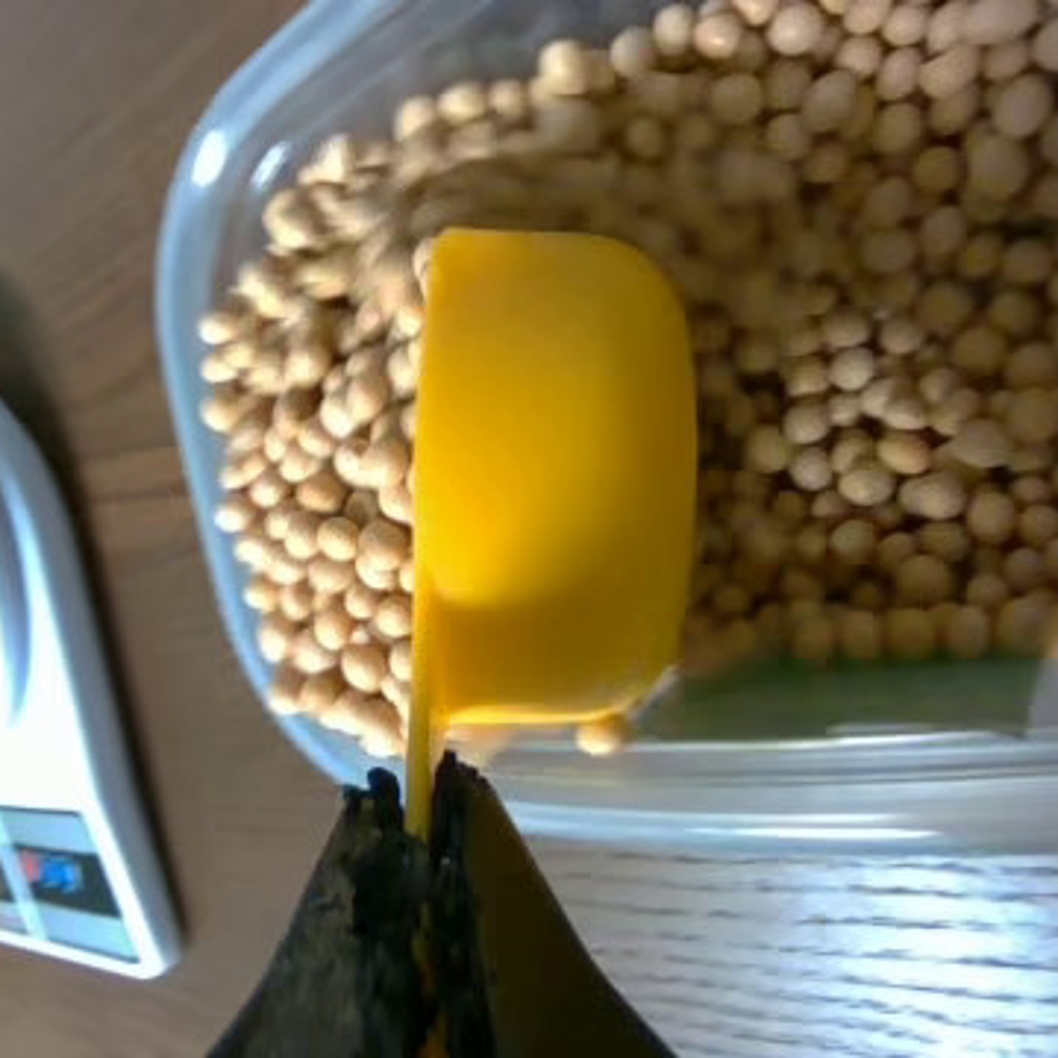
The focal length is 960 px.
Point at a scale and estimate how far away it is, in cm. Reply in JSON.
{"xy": [22, 797], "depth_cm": 33.3}
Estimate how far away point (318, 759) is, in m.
0.154
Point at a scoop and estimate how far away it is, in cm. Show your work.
Pixel: (556, 398)
Endpoints: (548, 724), (561, 237)
Apparent size = sqrt((561 - 548)^2 + (724 - 237)^2) = 487 px
True size ≈ 5.7 cm
Depth = focal length * true size / apparent size = 960 * 5.7 / 487 = 11.2 cm
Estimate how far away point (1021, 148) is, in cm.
10.9
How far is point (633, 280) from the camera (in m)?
0.112
